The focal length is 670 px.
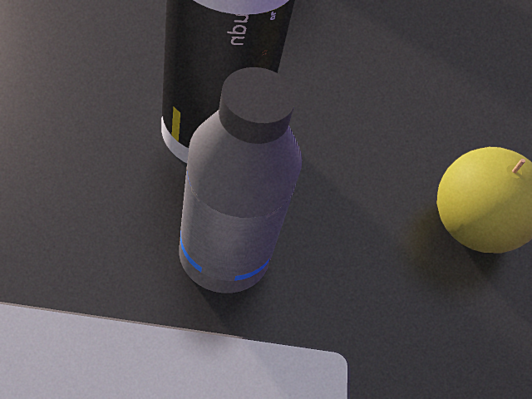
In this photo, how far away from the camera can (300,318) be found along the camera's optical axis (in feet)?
1.184

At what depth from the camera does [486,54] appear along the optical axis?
50.5 centimetres

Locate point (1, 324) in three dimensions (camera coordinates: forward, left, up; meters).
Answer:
(0.322, 0.127, -0.060)

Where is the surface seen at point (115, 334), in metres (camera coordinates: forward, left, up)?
(0.328, 0.074, -0.066)

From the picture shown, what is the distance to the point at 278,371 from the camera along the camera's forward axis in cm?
33.0

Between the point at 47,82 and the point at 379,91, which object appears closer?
the point at 47,82

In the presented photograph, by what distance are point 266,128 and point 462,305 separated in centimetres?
18.4

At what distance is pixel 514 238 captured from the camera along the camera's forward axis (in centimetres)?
36.8

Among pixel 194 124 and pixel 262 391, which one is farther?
pixel 194 124

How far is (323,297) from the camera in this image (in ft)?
1.215

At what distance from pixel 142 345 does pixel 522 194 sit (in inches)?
8.47

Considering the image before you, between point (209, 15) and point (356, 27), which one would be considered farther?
point (356, 27)

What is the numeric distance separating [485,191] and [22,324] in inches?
9.80

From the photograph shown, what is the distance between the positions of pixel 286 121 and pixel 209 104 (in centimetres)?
9.8

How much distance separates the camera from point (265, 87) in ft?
0.893

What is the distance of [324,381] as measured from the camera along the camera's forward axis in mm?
331

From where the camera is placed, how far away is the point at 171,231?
0.378m
